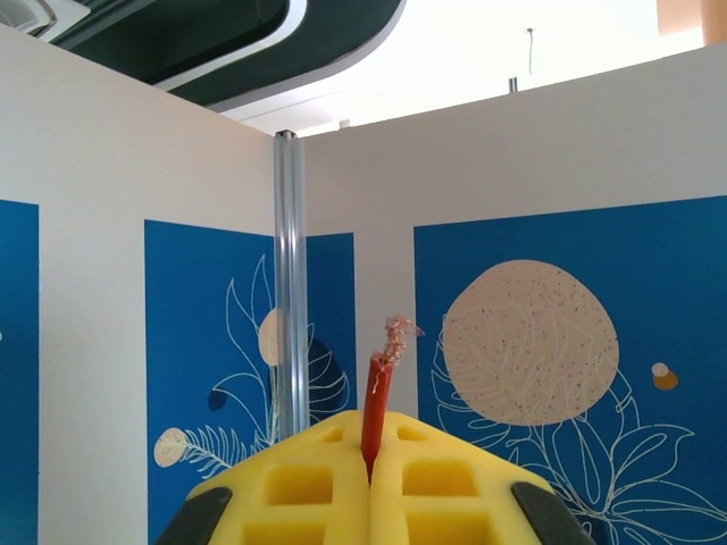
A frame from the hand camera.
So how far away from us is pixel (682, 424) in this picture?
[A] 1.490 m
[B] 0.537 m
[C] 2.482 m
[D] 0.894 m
B
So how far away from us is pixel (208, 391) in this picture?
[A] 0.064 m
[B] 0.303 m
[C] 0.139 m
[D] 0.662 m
D
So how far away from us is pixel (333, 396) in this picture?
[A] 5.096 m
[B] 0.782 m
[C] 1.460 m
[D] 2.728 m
B
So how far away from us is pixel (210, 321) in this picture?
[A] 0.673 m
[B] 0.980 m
A
